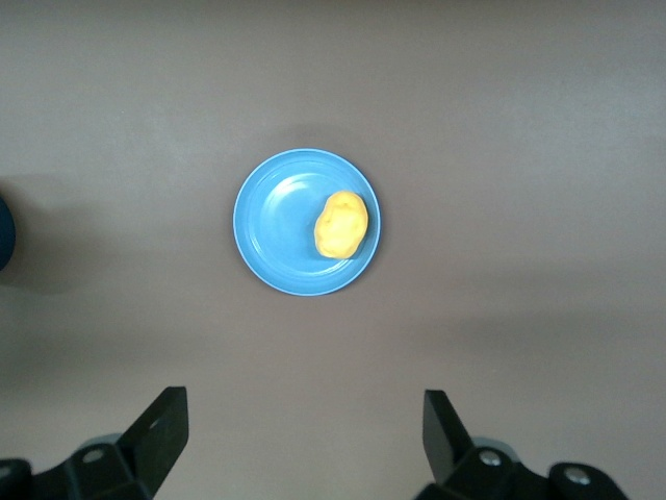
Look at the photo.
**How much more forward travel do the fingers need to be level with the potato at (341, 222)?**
360 millimeters.

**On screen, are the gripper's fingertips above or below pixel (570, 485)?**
Above.

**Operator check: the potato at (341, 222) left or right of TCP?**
Right.

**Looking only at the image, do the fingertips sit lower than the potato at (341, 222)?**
Yes.

